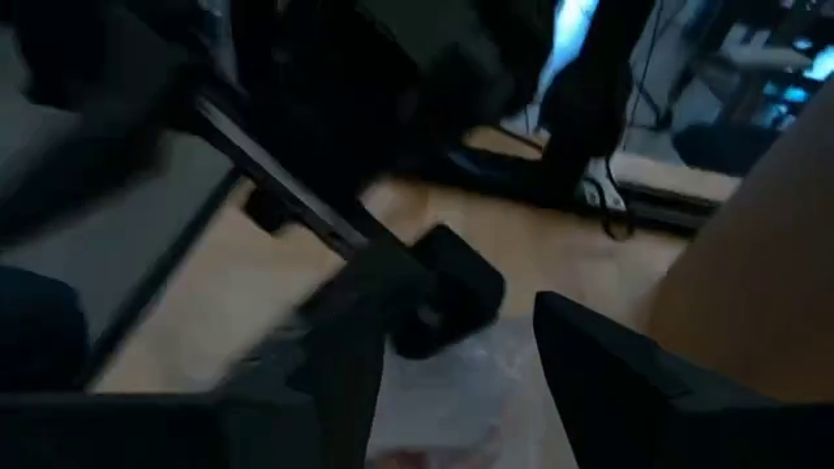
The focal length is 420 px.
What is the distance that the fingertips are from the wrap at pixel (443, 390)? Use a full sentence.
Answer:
The separation between the fingertips and the wrap at pixel (443, 390) measures 23.7 cm.
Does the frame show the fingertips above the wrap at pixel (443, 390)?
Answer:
Yes.
